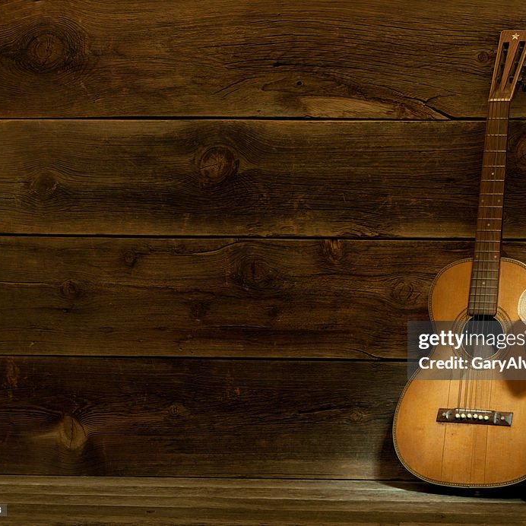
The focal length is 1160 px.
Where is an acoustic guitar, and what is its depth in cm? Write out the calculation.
Pixel: (480, 297)
Opposite edges: (461, 484), (511, 33)
Size in the image = √((511 − 461)² + (484 − 33)²) = 454 px
Physical size ≈ 93.2 cm
Distance from the camera = focal length × physical size ÷ size in the image = 1160 × 93.2 ÷ 454 = 238.1 cm
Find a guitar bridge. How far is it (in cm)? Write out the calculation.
Pixel: (473, 416)
Opposite edges: (436, 415), (512, 419)
Size in the image = √((512 − 436)² + (419 − 415)²) = 76 px
Physical size ≈ 15.3 cm
Distance from the camera = focal length × physical size ÷ size in the image = 1160 × 15.3 ÷ 76 = 233.5 cm
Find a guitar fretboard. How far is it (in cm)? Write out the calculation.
Pixel: (490, 212)
Opposite edges: (483, 314), (499, 100)
Size in the image = √((499 − 483)² + (314 − 100)²) = 215 px
Physical size ≈ 45.3 cm
Distance from the camera = focal length × physical size ÷ size in the image = 1160 × 45.3 ÷ 215 = 244.4 cm
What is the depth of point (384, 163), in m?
2.62
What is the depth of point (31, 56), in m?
2.68
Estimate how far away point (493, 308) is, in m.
2.38
